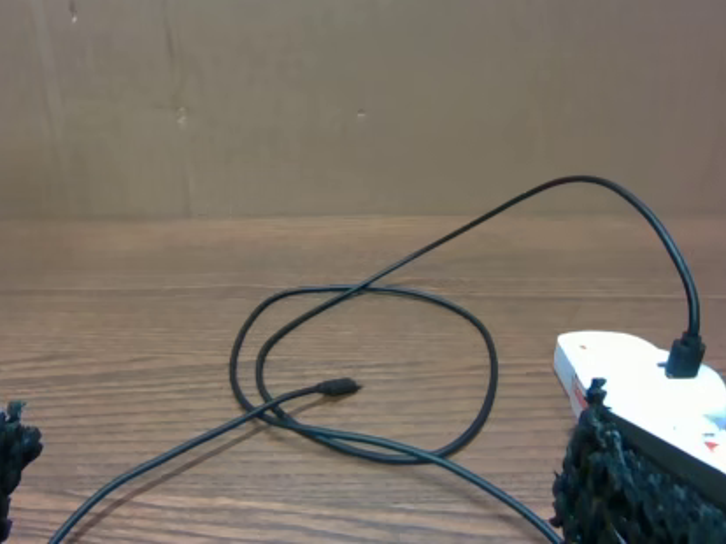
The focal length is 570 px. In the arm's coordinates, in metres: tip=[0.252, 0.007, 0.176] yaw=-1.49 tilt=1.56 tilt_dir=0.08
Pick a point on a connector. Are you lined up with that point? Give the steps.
Connector: at (684, 358)
Spot straight below the gripper: below the picture
Gap right in the picture ≈ 0.189 m
Gap up in the picture ≈ 0.156 m
Picture right, in the arm's axes = (cos(yaw), sin(yaw)) = (cos(-1.49), sin(-1.49)) = (0.081, -0.997)
Picture up, in the arm's axes = (-sin(yaw), cos(yaw)) = (0.997, 0.081)
Move = gap right × picture right + gap up × picture up = 0.189 × (0.081, -0.997) + 0.156 × (0.997, 0.081) = (0.171, -0.176) m
New position = tip + move = (0.252, 0.007) + (0.171, -0.176) = (0.423, -0.169) m
Length of the move = √(0.171² + (-0.176)²) = 0.245 m
Lined up (within 0.02 m)? 0.245 ≥ 0.02, so no
